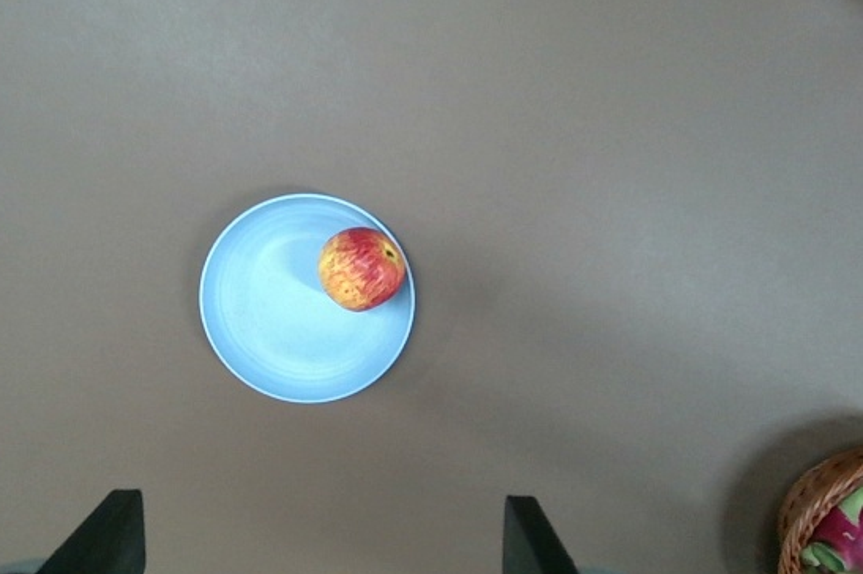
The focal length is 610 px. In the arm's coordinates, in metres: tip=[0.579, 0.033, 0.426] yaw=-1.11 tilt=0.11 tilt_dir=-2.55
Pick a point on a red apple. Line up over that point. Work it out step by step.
Red apple: at (363, 267)
Going straight down, the gripper lands at: (344, 292)
Gap right in the image ~ 0.016 m
Gap up in the image ~ 0.021 m
Image right, in the arm's axes = (cos(yaw), sin(yaw)) = (cos(-1.11), sin(-1.11)) = (0.445, -0.896)
Image up, in the arm's axes = (-sin(yaw), cos(yaw)) = (0.896, 0.445)
Move = gap right * image right + gap up * image up = 0.016 * (0.445, -0.896) + 0.021 * (0.896, 0.445) = (0.026, -0.005) m
New position = tip + move = (0.579, 0.033) + (0.026, -0.005) = (0.605, 0.028) m
Length of the move = sqrt(0.026**2 + (-0.005)**2) = 0.026 m
Lined up already (within 0.02 m)? 0.026 >= 0.02, so no
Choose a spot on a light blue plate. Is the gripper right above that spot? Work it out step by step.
Light blue plate: at (267, 328)
Going straight down, the gripper lands at: (344, 292)
Gap right in the image ~ -0.077 m
Gap up in the image ~ -0.047 m
Image right, in the arm's axes = (cos(yaw), sin(yaw)) = (cos(-1.11), sin(-1.11)) = (0.445, -0.896)
Image up, in the arm's axes = (-sin(yaw), cos(yaw)) = (0.896, 0.445)
Move = gap right * image right + gap up * image up = -0.077 * (0.445, -0.896) + (-0.047) * (0.896, 0.445) = (-0.076, 0.048) m
New position = tip + move = (0.579, 0.033) + (-0.076, 0.048) = (0.503, 0.081) m
Length of the move = sqrt((-0.076)**2 + 0.048**2) = 0.090 m
Lined up (within 0.02 m)? 0.090 >= 0.02, so no
